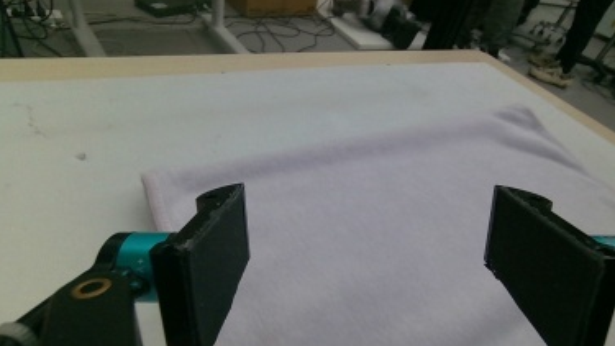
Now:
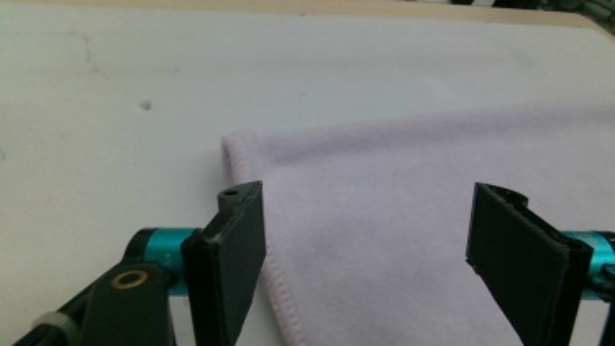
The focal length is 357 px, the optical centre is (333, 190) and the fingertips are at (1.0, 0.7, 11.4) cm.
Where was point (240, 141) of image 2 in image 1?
[154, 175]
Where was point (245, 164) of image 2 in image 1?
[159, 193]
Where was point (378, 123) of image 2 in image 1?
[279, 154]
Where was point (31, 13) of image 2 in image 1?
out of view
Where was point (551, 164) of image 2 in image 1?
[428, 173]
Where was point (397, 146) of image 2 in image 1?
[294, 170]
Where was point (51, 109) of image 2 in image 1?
out of view
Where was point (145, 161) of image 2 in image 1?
[80, 200]
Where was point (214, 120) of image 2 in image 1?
[140, 163]
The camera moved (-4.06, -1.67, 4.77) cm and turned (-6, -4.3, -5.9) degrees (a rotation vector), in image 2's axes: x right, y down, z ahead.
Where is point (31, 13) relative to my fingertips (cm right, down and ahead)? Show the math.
Match in image 1: out of view, so can't triangulate
Depth ≈ 19.6 cm
Right of the camera = (x − centre x) × depth / focal length = (31 − 333) × 19.6 / 357 = -16.6 cm
Down from the camera = (y − centre y) × depth / focal length = (13 − 190) × 19.6 / 357 = -9.7 cm
Offset = (right, down, depth) − fingertips = (-16.6, -9.7, 19.6) − (1.0, 0.7, 11.4) = (-17.6, -10.4, 8.2) cm
Would the fingertips close on that exact spot? no
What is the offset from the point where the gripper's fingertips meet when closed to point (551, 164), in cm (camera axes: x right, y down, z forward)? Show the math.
Match in image 1: (428, 173)
Lens distortion: small
Without the rotation = (428, 173) rotated by (6, 4.3, 5.9) degrees = (462, 146)
Shift in x = 462 − 551 = -89 px
Pixels from centre = 462 − 333 = 129 px
Depth = (focal length × move right − pixels from centre × move ahead) / shift = (357 × (-4.06) − 129 × 4.77) / (-89) = (-1449.42 − 615.33) / (-89) = -2064.75 / (-89) = 23.2 cm
Right of the camera ≈ 14.4 cm
Down from the camera ≈ -1.7 cm
Offset = (right, down, depth) − fingertips = (14.4, -1.7, 23.2) − (1.0, 0.7, 11.4) = (13.4, -2.4, 11.8) cm
Would the fingertips close on that exact spot? no
